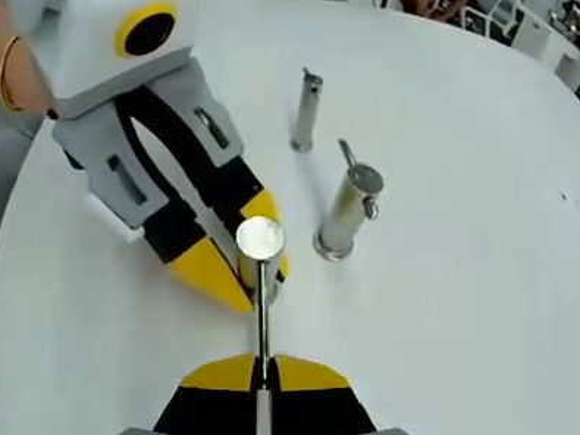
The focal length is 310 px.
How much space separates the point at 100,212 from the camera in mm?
187

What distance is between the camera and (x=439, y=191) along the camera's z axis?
0.240 m

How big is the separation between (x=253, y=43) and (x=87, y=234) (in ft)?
0.964

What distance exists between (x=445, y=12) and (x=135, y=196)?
216.5 cm

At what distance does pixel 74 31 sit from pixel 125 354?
0.157 meters

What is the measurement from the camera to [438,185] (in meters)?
0.244

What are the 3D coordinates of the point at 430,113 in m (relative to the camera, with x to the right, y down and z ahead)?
(0.157, -0.111, 0.304)

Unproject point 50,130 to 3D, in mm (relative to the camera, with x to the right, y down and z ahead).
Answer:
(-226, -86, 225)

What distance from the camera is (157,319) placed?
157 mm

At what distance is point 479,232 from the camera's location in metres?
0.223

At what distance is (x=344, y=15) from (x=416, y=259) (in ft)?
1.442

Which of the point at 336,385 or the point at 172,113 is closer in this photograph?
the point at 336,385

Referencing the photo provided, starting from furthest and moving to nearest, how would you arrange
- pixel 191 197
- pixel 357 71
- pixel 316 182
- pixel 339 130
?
pixel 357 71 → pixel 339 130 → pixel 316 182 → pixel 191 197

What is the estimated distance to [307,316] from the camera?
0.172 meters

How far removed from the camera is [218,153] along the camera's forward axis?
0.149 meters

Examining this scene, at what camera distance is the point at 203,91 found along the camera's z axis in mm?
150

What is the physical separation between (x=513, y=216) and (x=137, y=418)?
0.331m

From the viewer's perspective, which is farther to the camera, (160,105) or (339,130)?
(339,130)

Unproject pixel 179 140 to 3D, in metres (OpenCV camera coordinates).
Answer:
(-0.056, -0.040, 0.151)

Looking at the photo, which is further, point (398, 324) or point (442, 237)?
point (442, 237)

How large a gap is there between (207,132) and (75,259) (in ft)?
0.396

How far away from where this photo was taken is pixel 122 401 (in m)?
0.127

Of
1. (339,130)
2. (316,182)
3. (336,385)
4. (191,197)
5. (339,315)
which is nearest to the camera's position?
(336,385)
